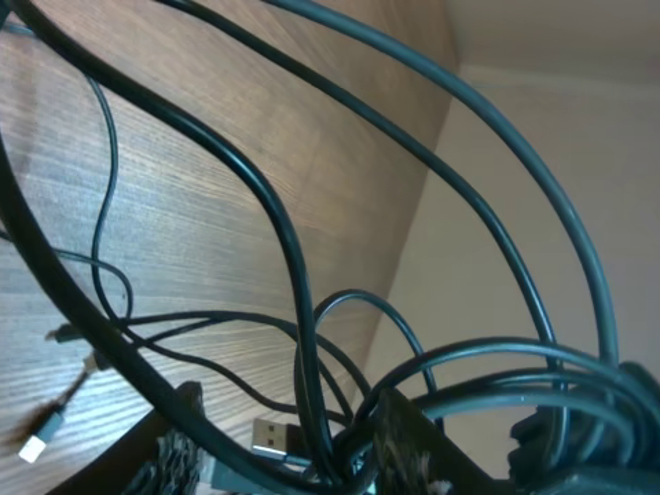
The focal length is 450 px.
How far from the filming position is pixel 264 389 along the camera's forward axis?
53.1 centimetres

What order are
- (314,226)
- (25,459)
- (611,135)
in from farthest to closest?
(611,135) → (314,226) → (25,459)

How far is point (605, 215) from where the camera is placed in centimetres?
76.9

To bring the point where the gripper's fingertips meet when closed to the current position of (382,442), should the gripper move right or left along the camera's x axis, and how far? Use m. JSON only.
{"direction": "right", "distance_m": 0.018}

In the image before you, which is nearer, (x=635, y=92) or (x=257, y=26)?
(x=257, y=26)

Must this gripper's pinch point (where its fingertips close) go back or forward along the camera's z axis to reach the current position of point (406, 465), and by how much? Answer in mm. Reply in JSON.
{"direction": "back", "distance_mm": 22}

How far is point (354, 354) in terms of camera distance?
80.6 cm

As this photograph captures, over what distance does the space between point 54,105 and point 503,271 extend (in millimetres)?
757

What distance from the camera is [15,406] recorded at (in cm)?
24.4

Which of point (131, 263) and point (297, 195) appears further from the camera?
point (297, 195)

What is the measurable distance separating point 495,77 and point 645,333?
19.87 inches

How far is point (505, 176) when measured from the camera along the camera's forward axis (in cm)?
83.0

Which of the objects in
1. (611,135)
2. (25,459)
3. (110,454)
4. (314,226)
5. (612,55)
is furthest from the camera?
(611,135)

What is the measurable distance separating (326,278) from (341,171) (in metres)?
0.145

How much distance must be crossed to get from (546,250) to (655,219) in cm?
16.2

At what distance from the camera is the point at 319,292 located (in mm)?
591

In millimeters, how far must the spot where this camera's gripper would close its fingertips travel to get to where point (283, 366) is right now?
481

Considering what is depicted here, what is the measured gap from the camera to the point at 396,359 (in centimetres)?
87.7

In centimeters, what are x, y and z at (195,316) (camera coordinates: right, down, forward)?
(-11.4, 5.9, 37.1)

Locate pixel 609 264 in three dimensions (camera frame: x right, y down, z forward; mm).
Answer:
(457, 28, 760)

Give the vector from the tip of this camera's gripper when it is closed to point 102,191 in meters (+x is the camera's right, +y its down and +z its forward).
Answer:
(-0.128, -0.067, 0.161)

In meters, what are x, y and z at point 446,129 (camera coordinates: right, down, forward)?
(0.223, -0.227, 0.880)

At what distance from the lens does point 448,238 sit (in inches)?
33.76

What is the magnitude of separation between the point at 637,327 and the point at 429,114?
478 mm

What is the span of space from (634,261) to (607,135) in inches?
8.45

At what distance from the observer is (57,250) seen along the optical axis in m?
0.240
